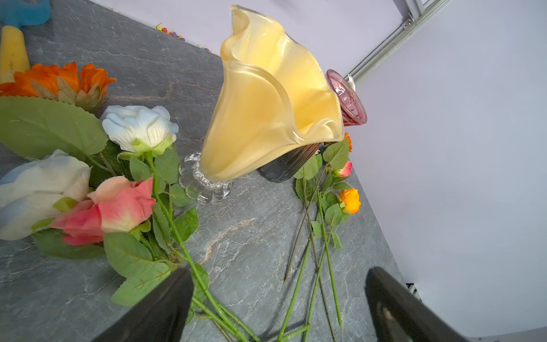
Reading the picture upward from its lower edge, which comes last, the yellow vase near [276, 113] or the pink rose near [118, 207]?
The yellow vase
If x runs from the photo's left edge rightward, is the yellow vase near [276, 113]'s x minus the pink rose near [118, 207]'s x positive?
Yes
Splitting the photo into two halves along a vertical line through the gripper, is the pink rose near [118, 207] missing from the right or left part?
Right
